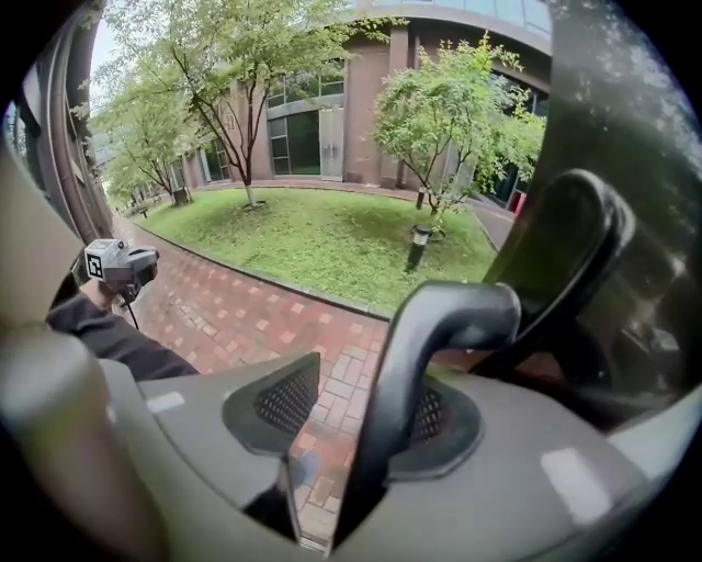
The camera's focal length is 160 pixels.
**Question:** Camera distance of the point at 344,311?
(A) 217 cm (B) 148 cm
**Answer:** B

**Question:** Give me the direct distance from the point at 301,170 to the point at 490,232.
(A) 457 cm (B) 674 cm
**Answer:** B

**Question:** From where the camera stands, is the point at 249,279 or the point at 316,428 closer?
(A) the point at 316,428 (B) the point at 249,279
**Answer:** A

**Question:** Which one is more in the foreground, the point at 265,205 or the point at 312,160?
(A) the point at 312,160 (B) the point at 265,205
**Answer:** B

